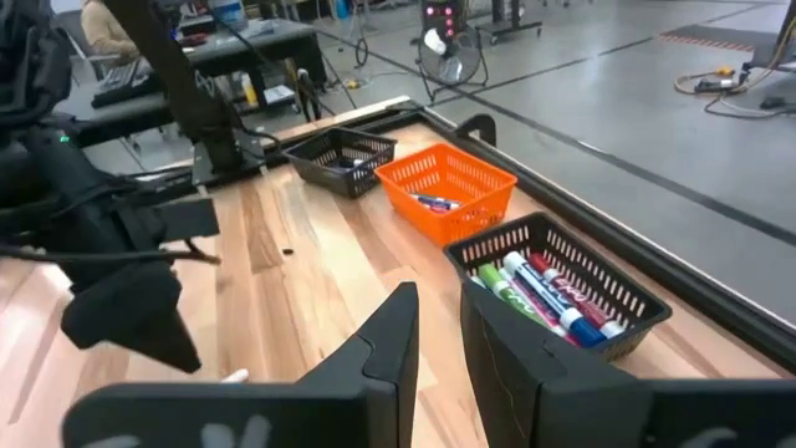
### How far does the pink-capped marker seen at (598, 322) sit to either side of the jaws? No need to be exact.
The left-right offset of the pink-capped marker seen at (598, 322) with respect to the end effector is 15 cm right.

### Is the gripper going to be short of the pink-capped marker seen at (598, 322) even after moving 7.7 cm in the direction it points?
yes

